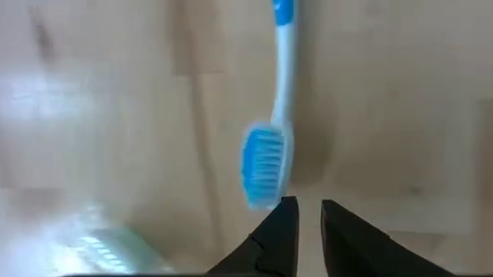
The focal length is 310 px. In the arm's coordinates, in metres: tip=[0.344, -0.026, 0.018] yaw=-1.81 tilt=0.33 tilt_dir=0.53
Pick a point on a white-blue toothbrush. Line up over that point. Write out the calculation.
White-blue toothbrush: pixel (275, 108)
Going straight down, the gripper lands at: (312, 204)
Gap right in the picture ≈ -0.013 m
Gap up in the picture ≈ 0.036 m
Picture right, in the arm's axes = (cos(yaw), sin(yaw)) = (cos(-1.81), sin(-1.81)) = (-0.237, -0.972)
Picture up, in the arm's axes = (-sin(yaw), cos(yaw)) = (0.972, -0.237)
Move = gap right × picture right + gap up × picture up = -0.013 × (-0.237, -0.972) + 0.036 × (0.972, -0.237) = (0.038, 0.004) m
Target = tip + move = (0.344, -0.026) + (0.038, 0.004) = (0.382, -0.022) m
Length of the move = √(0.038² + 0.004²) = 0.038 m
Lined up already (within 0.02 m)? 0.038 ≥ 0.02, so no
